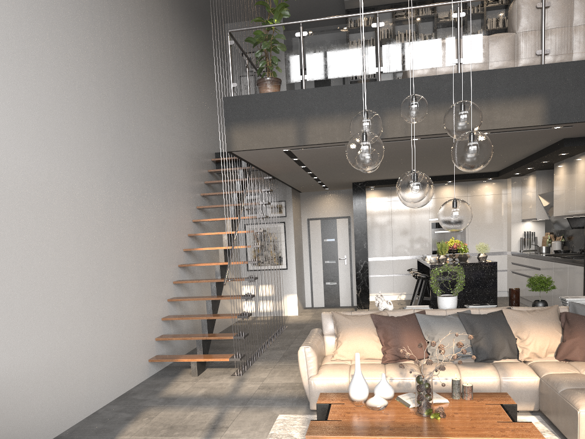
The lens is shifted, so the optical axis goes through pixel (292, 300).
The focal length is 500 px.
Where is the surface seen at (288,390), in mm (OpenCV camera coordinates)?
(-46, 964, 5407)

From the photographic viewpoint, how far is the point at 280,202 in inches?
405

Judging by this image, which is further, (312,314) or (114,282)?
(312,314)

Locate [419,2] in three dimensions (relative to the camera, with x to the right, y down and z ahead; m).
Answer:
(2.28, -5.38, 9.00)

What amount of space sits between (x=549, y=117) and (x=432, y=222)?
487 cm

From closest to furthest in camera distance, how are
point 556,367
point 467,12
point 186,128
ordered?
point 556,367 → point 467,12 → point 186,128

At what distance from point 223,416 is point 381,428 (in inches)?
74.3

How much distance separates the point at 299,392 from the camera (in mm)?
5286

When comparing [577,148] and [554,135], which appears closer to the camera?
[554,135]

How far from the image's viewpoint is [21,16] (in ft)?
13.6

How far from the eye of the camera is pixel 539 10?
5.11 m

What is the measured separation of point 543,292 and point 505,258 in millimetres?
2196

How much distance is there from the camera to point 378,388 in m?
3.74

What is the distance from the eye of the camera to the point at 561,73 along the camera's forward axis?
5082mm

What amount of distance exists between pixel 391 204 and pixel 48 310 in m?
7.34

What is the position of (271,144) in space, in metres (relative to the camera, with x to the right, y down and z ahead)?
(-0.24, -1.77, 5.64)

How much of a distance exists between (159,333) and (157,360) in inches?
18.9

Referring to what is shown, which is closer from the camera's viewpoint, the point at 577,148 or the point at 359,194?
the point at 577,148

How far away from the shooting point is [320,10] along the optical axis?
9640 mm

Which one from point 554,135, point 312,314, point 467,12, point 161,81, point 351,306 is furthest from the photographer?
point 351,306

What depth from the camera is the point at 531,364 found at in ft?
15.0

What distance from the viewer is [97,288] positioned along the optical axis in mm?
5150

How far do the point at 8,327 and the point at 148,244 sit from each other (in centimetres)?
265
